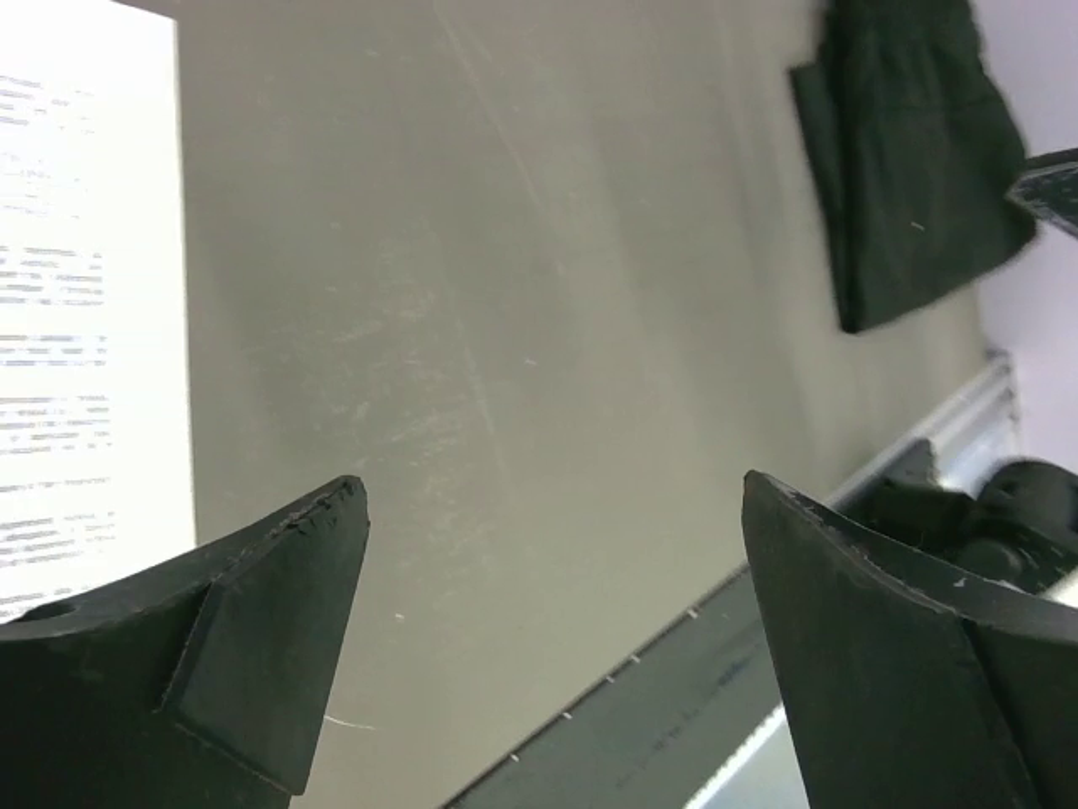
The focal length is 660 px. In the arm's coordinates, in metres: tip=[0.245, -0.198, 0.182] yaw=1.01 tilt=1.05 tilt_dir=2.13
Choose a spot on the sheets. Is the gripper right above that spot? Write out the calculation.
Sheets: pixel (88, 337)
Spot straight below the gripper: (324, 457)
Error right in the picture: about -0.086 m
Error up in the picture: about 0.046 m
Picture right, in the arm's axes = (cos(yaw), sin(yaw)) = (cos(1.01), sin(1.01)) = (0.532, 0.847)
Picture up, in the arm's axes = (-sin(yaw), cos(yaw)) = (-0.847, 0.532)
Move = error right * picture right + error up * picture up = -0.086 * (0.532, 0.847) + 0.046 * (-0.847, 0.532) = (-0.085, -0.048) m
New position = tip + move = (0.245, -0.198) + (-0.085, -0.048) = (0.160, -0.246) m
Distance to move = sqrt((-0.085)^2 + (-0.048)^2) = 0.098 m
Lined up (within 0.02 m)? 0.098 >= 0.02, so no
